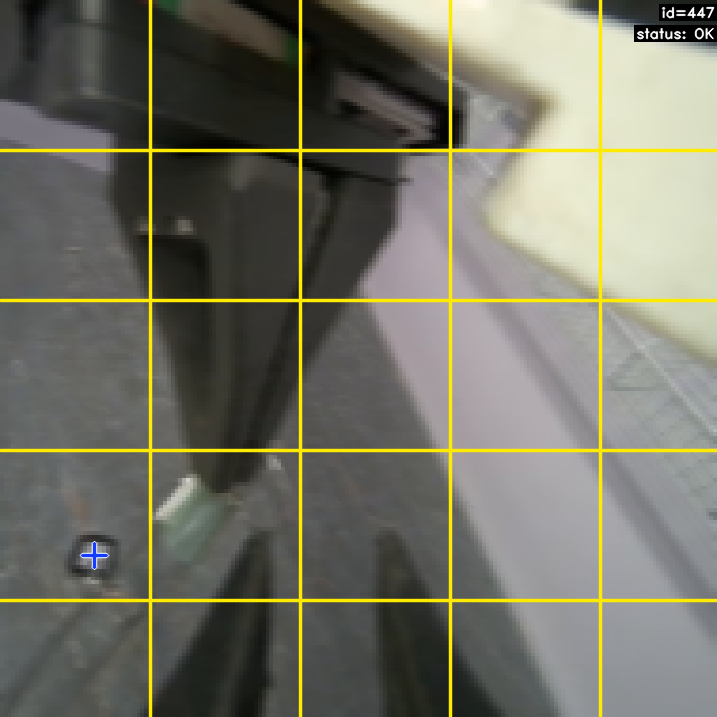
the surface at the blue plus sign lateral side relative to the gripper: left
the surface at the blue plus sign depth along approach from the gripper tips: 0.151m
